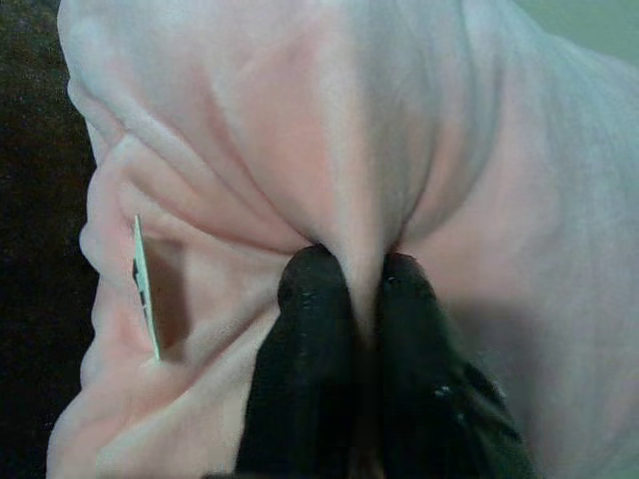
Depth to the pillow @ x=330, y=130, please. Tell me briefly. Close to 7.7 centimeters.
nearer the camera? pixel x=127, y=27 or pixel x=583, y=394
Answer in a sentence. I'd say pixel x=127, y=27.
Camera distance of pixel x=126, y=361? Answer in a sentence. It's about 10.6 centimeters away.
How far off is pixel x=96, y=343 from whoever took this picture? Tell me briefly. Looks like 11.2 centimeters.
